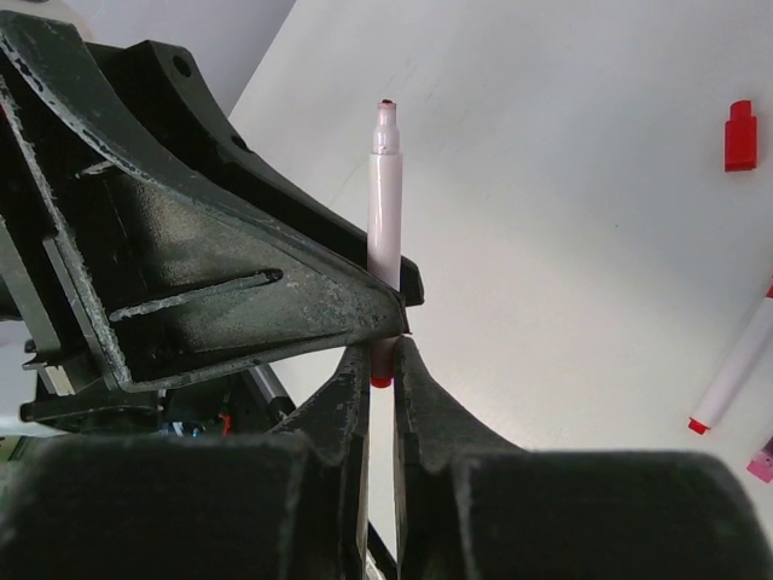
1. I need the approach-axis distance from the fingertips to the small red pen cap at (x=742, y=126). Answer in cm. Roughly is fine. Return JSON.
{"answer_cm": 13}
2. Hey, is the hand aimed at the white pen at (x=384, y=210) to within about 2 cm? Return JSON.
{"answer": false}
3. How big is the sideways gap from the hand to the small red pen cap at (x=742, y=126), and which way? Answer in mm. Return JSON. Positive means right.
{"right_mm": 178}
